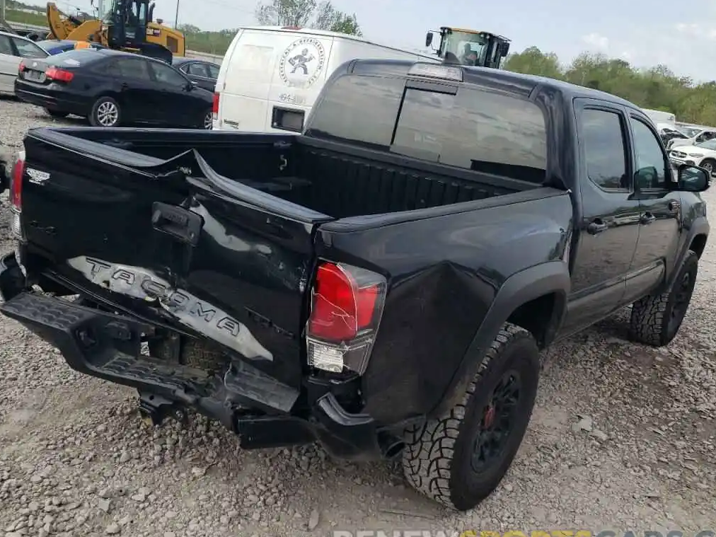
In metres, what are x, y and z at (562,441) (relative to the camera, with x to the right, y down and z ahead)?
(1.15, 0.97, 3.78)

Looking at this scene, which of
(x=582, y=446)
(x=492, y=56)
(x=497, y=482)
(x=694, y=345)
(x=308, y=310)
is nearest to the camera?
(x=308, y=310)

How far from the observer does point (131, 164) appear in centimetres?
259

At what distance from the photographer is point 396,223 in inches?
90.6

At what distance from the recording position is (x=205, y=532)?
8.74ft

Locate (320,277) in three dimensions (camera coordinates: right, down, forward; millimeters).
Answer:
(-123, 30, 2188)

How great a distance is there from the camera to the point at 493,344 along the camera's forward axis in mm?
2818

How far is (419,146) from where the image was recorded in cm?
386

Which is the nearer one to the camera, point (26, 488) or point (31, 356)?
point (26, 488)

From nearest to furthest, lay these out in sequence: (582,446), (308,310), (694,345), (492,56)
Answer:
(308,310)
(582,446)
(694,345)
(492,56)

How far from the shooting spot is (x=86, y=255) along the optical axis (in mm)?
2879

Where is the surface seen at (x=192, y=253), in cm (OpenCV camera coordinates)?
(-63, -6, 250)

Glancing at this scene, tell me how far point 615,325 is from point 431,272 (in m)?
3.97

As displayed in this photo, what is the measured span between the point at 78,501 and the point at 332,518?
1.05m

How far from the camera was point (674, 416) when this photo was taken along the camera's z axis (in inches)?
170

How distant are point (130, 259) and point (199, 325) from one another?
0.48m

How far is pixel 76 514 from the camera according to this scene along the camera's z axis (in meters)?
2.66

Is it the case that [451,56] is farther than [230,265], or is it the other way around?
[451,56]

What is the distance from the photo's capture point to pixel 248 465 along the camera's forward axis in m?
3.10

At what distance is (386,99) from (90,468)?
258 centimetres

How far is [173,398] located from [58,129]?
1.49 m

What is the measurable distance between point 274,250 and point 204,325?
1.60 feet

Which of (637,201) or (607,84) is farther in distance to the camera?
(607,84)
